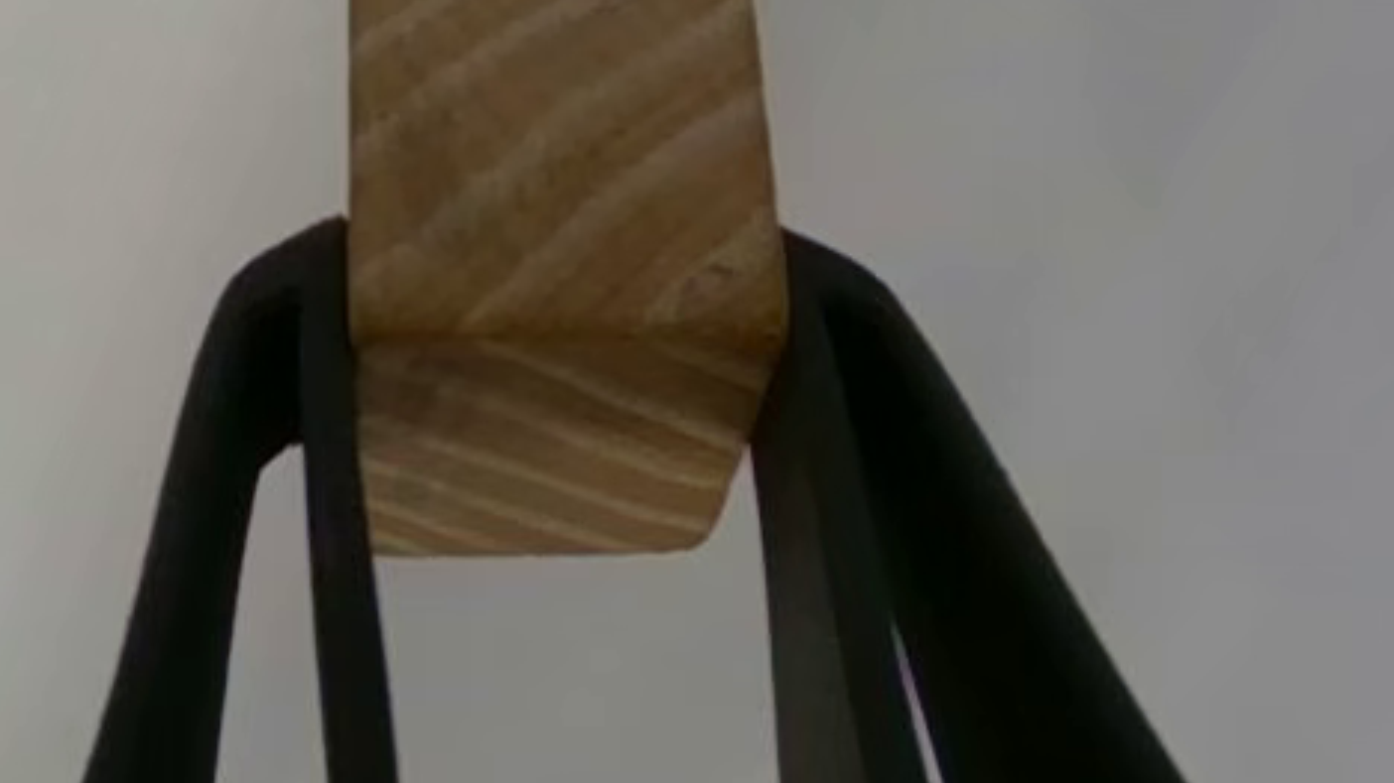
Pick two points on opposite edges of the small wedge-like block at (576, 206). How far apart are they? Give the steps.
Physical size: about 2.6 cm
Edge pixels: (349, 206), (775, 206)
Size in pixels = 775 - 349 = 426 px
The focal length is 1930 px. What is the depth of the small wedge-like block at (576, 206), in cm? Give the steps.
Depth = focal length * physical size / size in pixels = 1930 * 2.6 / 426 = 11.8 cm
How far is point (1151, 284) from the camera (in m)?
0.281
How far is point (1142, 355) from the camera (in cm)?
28.5
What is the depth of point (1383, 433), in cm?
28.9
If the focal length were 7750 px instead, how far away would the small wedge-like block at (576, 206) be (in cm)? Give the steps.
Depth = focal length * physical size / size in pixels = 7750 * 2.6 / 426 = 47.3 cm
